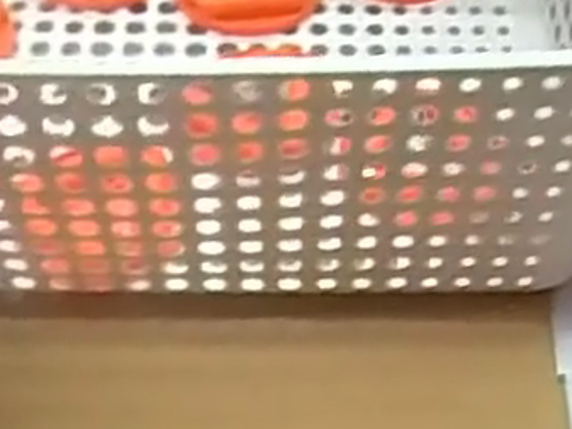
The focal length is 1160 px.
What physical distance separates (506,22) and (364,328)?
16.6cm

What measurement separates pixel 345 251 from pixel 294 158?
0.179 ft

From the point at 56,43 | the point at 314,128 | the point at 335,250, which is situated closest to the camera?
the point at 314,128

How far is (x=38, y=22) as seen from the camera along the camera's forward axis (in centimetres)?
49.5

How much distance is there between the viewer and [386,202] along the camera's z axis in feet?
1.176

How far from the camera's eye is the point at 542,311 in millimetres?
406

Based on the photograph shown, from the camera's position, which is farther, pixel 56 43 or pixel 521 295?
pixel 56 43

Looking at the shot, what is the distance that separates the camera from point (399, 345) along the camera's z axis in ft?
1.302

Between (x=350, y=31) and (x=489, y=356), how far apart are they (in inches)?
6.53

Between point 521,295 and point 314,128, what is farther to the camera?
point 521,295

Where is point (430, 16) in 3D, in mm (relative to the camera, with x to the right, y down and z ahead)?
(62, -85, 498)

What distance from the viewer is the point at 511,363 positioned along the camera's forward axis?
392 millimetres

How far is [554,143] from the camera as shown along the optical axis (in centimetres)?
33.5

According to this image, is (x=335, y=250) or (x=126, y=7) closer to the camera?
(x=335, y=250)

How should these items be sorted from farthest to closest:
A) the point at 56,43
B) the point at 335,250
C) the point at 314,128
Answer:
the point at 56,43
the point at 335,250
the point at 314,128

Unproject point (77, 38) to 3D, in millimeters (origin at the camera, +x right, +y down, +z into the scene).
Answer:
(-87, -74, 488)

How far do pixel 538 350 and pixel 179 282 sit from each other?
0.410 ft

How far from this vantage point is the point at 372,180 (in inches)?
13.81

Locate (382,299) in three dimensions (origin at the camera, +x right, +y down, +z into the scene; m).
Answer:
(0.034, 0.029, 0.402)

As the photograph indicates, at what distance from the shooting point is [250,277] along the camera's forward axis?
15.36 inches

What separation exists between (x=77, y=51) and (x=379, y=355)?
189mm

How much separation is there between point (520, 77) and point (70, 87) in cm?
15.7

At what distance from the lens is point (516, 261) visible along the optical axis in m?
0.391
